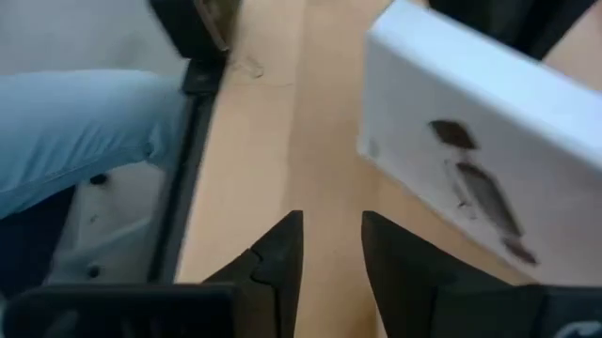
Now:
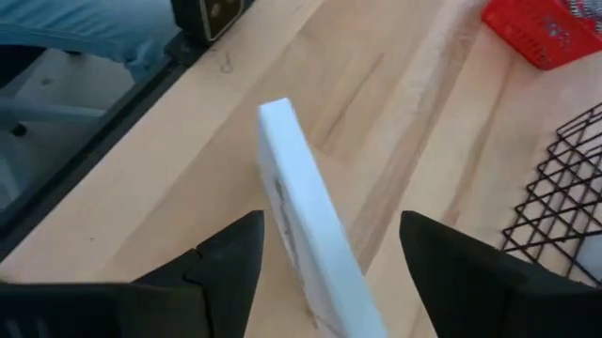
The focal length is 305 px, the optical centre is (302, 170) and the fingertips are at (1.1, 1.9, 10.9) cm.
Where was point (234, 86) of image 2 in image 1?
[278, 85]
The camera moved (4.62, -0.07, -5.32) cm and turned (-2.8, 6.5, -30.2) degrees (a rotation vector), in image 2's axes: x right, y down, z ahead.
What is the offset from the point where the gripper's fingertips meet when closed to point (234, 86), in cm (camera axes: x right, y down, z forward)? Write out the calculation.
Match in image 1: (278, 85)
Lens distortion: small
With the camera's turn undone = (278, 85) rotated by (2.8, -6.5, 30.2) degrees = (295, 59)
Parallax in x = 295 - 234 = 61 px
Pixels from centre = 295 - 302 = -7 px
Depth = (focal length * move right - pixels from centre * move ahead) / parallax = (305 * 4.62 - (-7) * (-5.32)) / 61 = (1409.1 - 37.24) / 61 = 1371.86 / 61 = 22.5 cm
Right of the camera = (x - centre x) * depth / focal length = (234 - 302) * 22.5 / 305 = -5.0 cm
Down from the camera = (y - centre y) * depth / focal length = (86 - 170) * 22.5 / 305 = -6.2 cm
From the fingertips = (right, down, depth) - fingertips = (-5.0, -6.2, 22.5) - (1.1, 1.9, 10.9) = (-6.1, -8.1, 11.6) cm
Between the fingers? no
